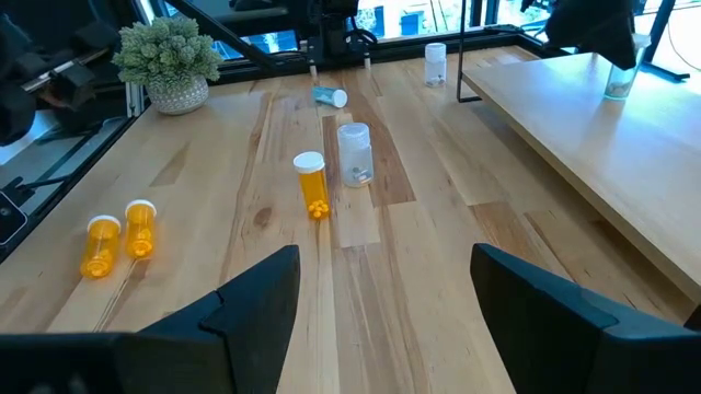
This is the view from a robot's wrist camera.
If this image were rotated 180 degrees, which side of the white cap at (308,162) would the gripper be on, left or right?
left
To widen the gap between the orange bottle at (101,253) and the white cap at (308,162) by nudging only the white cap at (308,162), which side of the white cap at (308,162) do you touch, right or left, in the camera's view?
left
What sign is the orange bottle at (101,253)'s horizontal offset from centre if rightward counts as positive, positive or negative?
negative
